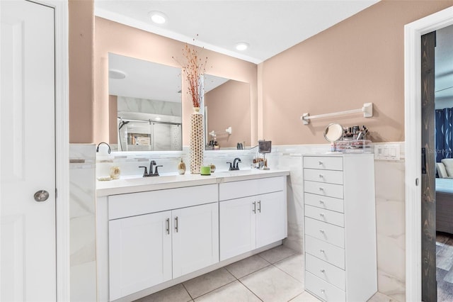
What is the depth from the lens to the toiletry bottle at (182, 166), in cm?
216.6
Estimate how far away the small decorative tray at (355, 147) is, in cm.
172.2
